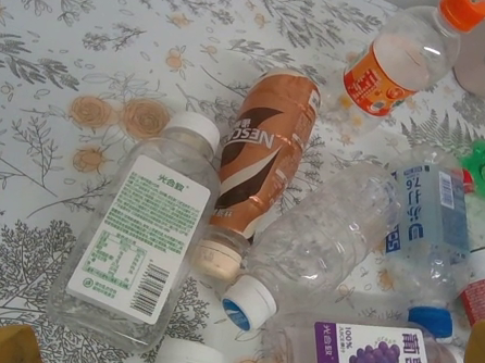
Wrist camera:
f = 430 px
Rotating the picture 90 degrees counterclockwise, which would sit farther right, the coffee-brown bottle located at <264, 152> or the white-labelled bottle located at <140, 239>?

the white-labelled bottle

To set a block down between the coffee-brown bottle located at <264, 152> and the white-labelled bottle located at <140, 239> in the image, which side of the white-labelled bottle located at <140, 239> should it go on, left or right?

right

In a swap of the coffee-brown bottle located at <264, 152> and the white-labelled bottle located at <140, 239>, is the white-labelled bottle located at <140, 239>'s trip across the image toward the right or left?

right

